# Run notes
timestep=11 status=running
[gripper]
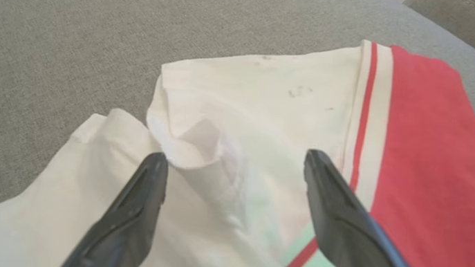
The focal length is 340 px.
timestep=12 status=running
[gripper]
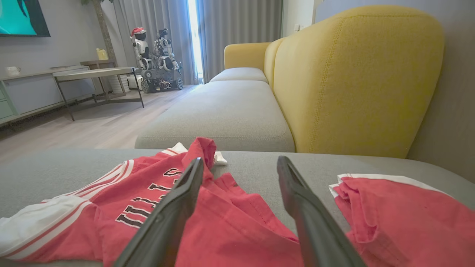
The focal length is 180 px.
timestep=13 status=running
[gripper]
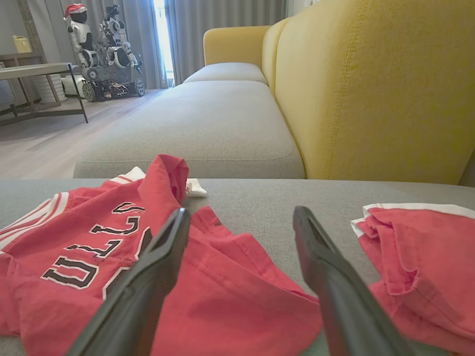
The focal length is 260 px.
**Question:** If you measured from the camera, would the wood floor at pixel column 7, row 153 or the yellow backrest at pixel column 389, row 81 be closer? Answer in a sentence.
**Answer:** The yellow backrest is closer.

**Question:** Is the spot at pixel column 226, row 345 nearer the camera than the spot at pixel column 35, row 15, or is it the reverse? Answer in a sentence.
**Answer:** The spot at pixel column 226, row 345 is closer.

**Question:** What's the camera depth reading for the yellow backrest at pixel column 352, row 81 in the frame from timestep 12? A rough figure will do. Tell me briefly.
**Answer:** 44 centimeters or so.

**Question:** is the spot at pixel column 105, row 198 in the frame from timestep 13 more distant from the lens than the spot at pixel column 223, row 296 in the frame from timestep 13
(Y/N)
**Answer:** Y

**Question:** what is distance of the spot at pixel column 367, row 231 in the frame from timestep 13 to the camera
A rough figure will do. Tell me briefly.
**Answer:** Roughly 25 centimeters.

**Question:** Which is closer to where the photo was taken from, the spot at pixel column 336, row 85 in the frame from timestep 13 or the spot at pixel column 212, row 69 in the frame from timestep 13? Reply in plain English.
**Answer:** Closer: the spot at pixel column 336, row 85 in the frame from timestep 13

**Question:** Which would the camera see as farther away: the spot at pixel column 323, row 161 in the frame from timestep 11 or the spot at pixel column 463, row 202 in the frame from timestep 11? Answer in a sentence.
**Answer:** The spot at pixel column 463, row 202 in the frame from timestep 11 is more distant.

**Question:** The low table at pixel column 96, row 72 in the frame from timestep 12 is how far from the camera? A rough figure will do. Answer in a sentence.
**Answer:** The low table at pixel column 96, row 72 in the frame from timestep 12 sits about 179 centimeters away.

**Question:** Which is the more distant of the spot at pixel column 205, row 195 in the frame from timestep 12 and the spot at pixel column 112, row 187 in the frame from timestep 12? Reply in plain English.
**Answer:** the spot at pixel column 112, row 187 in the frame from timestep 12

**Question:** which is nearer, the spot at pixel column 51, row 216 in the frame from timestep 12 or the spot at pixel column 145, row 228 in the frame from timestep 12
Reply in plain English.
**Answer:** Going with the spot at pixel column 145, row 228 in the frame from timestep 12.

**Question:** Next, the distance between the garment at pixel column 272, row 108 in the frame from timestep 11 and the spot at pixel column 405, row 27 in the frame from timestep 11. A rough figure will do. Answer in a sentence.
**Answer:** I'd say 16 centimeters.

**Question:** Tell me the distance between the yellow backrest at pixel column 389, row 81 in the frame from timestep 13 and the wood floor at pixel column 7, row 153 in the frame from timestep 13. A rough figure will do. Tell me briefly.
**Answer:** Somewhere around 209 centimeters.

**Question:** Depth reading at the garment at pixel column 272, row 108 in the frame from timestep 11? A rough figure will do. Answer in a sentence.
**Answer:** I'd estimate 18 centimeters.

